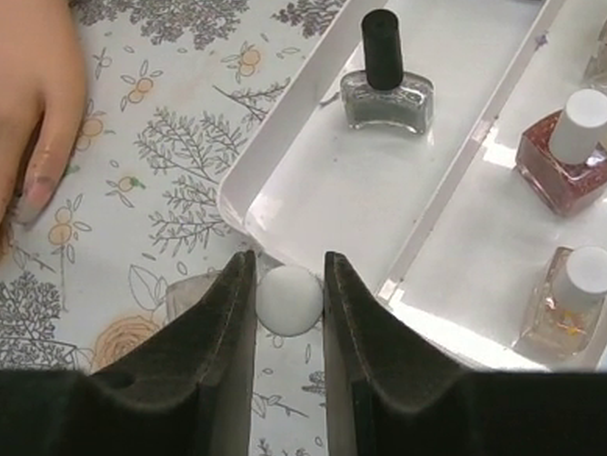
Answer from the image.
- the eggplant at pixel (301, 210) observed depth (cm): not visible
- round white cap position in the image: (289, 305)
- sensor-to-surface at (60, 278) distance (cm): 30.4
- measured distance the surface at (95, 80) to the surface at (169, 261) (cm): 12.0
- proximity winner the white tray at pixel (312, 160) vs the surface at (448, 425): surface at (448, 425)
